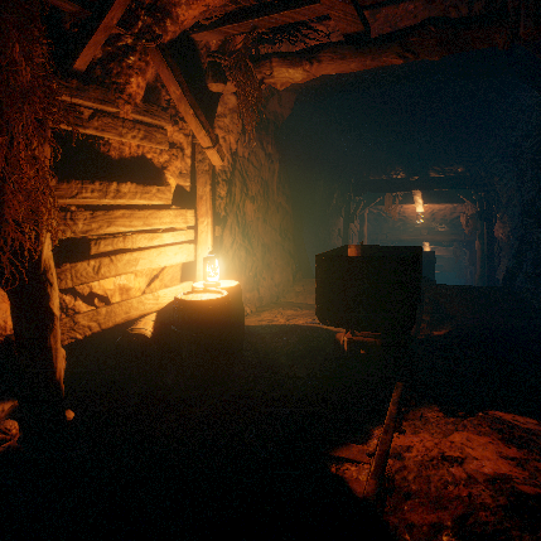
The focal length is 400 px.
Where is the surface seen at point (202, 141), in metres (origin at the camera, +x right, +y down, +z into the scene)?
(-0.91, -1.71, 5.19)

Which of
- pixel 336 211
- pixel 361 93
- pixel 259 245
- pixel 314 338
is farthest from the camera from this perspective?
pixel 336 211

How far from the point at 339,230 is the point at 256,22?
9.39 m

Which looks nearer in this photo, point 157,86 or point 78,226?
point 78,226

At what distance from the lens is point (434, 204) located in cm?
1507

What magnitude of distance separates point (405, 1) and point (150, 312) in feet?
16.1

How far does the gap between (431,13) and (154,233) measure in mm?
4478

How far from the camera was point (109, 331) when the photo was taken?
502 centimetres

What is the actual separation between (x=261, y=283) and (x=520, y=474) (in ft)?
19.8

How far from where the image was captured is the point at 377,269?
13.8ft

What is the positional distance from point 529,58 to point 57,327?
7.60 m

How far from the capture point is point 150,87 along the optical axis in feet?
15.7

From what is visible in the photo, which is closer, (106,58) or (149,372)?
(106,58)

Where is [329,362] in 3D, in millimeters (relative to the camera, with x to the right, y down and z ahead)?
(772, 1197, 5472)

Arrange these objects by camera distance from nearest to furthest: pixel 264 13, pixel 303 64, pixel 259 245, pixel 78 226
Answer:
1. pixel 78 226
2. pixel 264 13
3. pixel 303 64
4. pixel 259 245

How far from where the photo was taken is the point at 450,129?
1060cm

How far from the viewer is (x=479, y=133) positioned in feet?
35.4

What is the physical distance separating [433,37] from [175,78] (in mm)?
2837

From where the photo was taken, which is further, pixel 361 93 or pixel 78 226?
pixel 361 93

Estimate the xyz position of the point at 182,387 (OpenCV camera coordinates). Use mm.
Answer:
(-974, 1273, 4505)

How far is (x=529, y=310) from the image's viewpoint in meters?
7.18

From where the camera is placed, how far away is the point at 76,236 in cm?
386

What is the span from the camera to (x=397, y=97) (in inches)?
372
